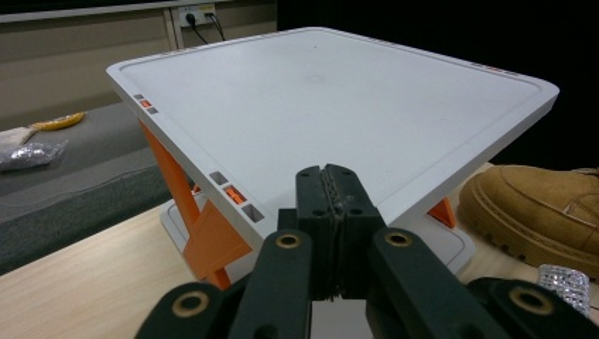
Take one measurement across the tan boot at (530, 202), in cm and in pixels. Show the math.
Real span ≈ 9.6 cm
Edges: (527, 262), (532, 168)
Apparent span = √((532 − 527)² + (262 − 168)²) = 94 px
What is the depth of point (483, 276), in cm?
29.0
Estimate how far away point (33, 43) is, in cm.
107.0
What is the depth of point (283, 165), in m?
0.13
